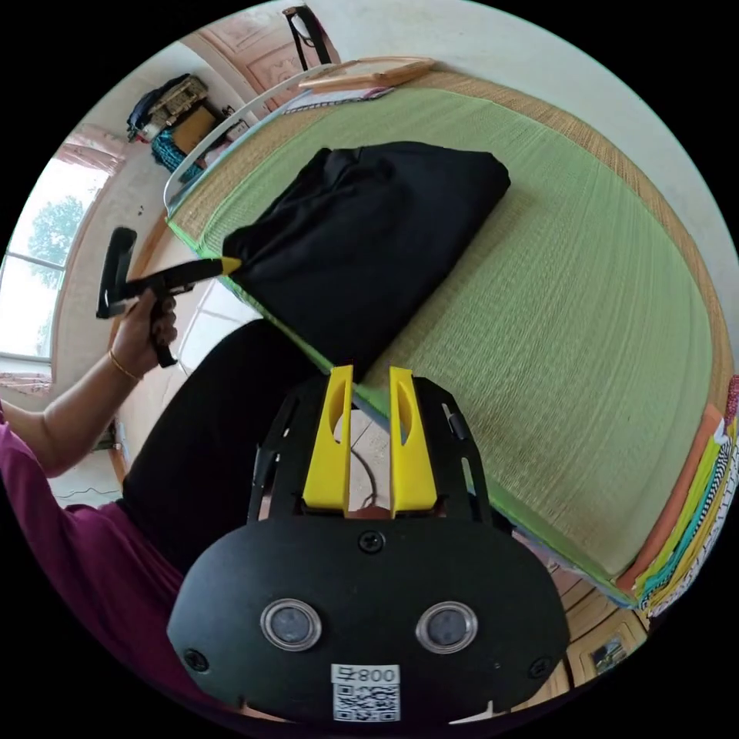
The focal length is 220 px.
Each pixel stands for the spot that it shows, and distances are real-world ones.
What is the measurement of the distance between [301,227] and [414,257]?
182 mm

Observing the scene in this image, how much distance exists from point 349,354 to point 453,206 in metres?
0.252

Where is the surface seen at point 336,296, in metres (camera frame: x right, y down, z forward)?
(-0.049, -0.100, 0.264)

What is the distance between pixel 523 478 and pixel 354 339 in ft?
0.910

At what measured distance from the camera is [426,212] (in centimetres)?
24.3

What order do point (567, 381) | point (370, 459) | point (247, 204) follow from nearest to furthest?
point (567, 381), point (247, 204), point (370, 459)

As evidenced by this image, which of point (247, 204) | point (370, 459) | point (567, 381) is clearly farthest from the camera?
point (370, 459)

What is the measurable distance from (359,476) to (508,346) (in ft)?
3.196

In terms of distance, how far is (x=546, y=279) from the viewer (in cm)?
22.8

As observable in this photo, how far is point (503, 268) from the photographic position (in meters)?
0.244

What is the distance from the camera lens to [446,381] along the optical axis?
24.9 centimetres

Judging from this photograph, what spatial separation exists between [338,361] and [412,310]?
111 millimetres

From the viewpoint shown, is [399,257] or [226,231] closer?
[399,257]

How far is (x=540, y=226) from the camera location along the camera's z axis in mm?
232

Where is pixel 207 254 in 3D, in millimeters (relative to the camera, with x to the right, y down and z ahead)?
(-373, -268, 350)

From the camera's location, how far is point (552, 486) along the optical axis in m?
0.203

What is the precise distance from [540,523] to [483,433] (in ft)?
0.564

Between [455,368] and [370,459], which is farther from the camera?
[370,459]

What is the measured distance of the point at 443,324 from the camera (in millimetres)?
257

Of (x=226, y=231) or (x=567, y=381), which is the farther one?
(x=226, y=231)

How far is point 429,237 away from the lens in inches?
9.65

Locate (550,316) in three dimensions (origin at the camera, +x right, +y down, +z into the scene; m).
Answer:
(0.235, -0.077, 0.225)

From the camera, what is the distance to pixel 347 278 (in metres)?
0.263
